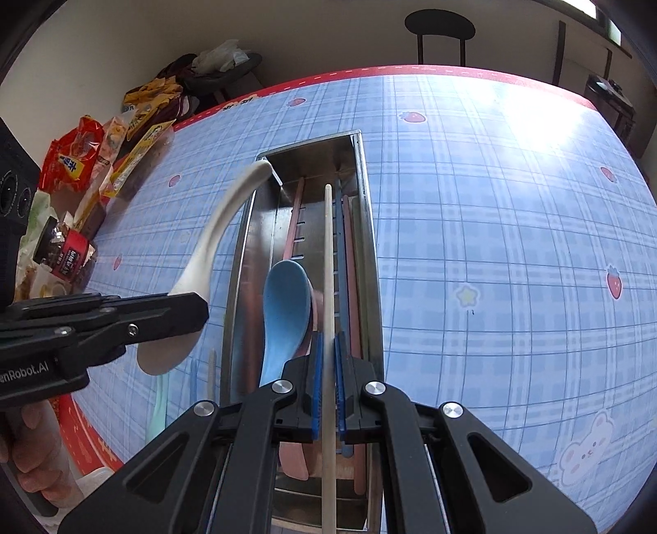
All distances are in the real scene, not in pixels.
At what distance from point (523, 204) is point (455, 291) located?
0.108 m

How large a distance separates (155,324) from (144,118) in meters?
0.880

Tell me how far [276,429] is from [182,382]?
175 mm

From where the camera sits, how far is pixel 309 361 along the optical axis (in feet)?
0.307

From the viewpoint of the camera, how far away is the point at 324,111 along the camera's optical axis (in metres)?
0.282

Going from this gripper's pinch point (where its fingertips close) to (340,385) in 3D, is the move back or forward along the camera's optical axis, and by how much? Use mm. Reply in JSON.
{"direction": "back", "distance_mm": 46}

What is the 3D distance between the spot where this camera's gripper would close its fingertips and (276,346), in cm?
4.4

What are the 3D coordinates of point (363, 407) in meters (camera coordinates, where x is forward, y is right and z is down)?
(0.074, 0.012, 0.044)

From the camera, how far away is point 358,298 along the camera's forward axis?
168mm

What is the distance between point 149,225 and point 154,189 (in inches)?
3.67

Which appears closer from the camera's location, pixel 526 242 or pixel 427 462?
pixel 427 462

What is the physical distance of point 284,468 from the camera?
0.128 meters

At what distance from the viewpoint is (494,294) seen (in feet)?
0.480

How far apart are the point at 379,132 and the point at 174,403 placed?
13.42 inches

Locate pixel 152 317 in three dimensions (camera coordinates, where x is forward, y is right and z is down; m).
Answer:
(0.082, -0.069, 0.017)

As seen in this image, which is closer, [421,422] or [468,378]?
[421,422]

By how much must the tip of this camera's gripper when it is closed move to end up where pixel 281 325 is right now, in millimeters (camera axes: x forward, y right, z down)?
(31, -31, -3)

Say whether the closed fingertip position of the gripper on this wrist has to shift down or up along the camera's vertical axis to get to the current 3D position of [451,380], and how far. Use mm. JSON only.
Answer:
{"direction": "down", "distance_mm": 31}

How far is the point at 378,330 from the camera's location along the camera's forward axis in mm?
122

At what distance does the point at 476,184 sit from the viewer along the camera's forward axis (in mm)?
182

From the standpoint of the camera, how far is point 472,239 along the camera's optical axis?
0.543 feet

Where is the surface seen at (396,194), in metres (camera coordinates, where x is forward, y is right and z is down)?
(0.199, 0.058, -0.067)

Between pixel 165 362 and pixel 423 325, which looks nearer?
pixel 165 362

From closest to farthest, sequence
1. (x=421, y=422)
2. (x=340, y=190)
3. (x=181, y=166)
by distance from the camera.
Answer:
(x=421, y=422) < (x=340, y=190) < (x=181, y=166)

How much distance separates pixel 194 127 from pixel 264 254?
1.359 feet

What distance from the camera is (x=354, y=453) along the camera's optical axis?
12.8 cm

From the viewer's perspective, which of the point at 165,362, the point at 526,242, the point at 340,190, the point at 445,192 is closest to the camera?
the point at 165,362
